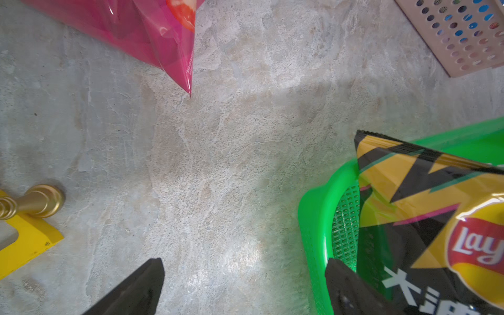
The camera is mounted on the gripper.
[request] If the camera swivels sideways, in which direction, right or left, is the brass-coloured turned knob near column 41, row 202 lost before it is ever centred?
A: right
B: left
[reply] A
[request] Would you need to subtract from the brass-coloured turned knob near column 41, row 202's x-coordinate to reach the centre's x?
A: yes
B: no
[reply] B
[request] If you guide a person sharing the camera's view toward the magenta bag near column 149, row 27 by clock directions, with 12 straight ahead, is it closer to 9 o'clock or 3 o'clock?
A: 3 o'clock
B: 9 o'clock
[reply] B
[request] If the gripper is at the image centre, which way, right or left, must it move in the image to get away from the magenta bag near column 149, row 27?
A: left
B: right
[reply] B
